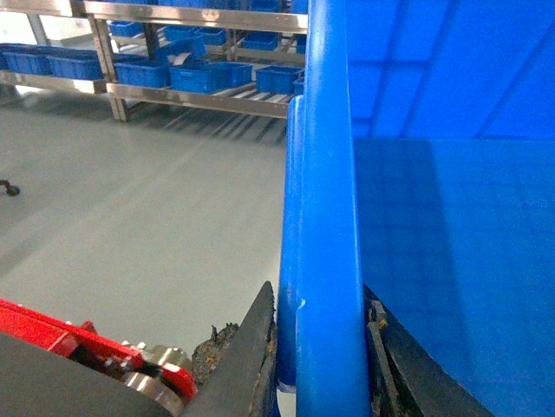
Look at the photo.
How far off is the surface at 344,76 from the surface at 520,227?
Roughly 213mm in a straight line.
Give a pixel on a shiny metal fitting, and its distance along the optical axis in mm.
152,381, 399mm
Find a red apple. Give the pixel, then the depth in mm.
This photo doesn't show any red apple.
